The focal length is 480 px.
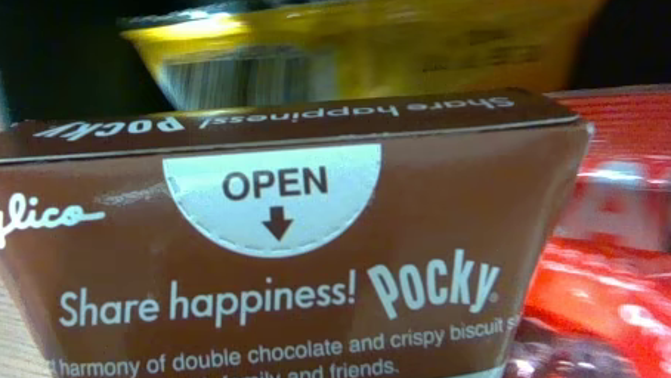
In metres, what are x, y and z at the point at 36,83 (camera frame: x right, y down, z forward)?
(-0.056, -0.020, 0.086)

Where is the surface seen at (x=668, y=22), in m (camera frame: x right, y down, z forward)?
(0.084, -0.042, 0.129)

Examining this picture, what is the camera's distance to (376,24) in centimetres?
10.6

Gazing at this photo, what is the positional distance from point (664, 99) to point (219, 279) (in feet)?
0.29

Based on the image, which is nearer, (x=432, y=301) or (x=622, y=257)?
(x=432, y=301)

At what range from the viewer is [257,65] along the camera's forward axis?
10.9 centimetres

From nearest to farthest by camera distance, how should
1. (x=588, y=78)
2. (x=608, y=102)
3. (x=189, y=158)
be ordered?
1. (x=189, y=158)
2. (x=608, y=102)
3. (x=588, y=78)

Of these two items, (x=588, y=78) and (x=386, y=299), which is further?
(x=588, y=78)

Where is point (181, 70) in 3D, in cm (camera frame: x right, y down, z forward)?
(-3.6, -2.8, 11.1)

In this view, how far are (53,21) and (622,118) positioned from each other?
0.11 m

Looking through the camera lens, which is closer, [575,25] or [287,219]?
[287,219]

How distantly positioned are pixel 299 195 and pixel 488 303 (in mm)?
27

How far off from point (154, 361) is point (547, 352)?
0.361 feet

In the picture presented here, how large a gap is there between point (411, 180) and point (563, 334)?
9.3 cm

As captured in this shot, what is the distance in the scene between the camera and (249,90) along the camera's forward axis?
111 mm

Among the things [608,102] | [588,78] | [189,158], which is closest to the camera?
[189,158]

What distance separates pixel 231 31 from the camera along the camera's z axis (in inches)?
4.17

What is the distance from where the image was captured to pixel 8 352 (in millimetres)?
219

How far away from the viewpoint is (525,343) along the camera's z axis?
0.13 meters

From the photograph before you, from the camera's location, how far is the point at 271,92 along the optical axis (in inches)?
4.37

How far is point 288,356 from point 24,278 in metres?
0.03

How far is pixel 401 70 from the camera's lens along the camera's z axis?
112 mm

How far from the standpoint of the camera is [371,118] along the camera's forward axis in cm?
5.7
